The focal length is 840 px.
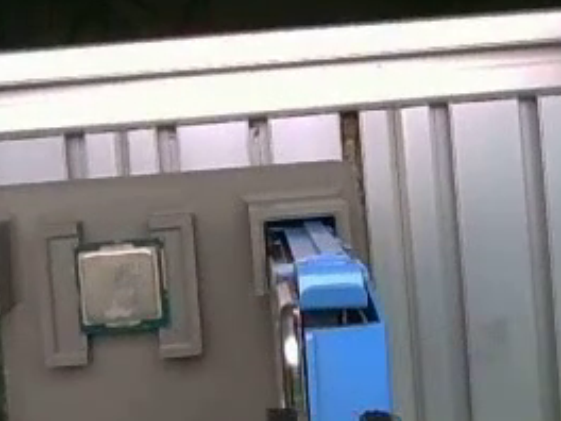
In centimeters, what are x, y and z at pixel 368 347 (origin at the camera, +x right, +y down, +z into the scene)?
(2.2, 3.3, 21.3)

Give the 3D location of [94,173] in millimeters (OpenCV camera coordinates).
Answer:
(-80, -16, 362)

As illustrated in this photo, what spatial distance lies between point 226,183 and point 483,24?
0.434 ft

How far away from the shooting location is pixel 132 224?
0.35 metres

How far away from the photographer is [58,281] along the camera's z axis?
350 millimetres

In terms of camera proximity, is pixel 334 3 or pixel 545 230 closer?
pixel 545 230

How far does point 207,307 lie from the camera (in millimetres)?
360

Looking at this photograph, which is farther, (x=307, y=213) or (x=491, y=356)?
(x=491, y=356)

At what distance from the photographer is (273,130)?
1.198 feet

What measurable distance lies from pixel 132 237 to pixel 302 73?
101 mm

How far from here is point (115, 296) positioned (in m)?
0.35

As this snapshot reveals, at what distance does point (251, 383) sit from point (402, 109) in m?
0.13

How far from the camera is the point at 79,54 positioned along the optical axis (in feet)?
1.18

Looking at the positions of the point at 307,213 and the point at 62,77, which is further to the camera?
the point at 62,77

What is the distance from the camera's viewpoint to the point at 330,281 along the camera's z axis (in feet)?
0.69

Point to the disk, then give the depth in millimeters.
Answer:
(336,337), 213 millimeters

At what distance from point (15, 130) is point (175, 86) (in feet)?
0.23

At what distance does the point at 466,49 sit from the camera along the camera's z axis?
0.37 metres
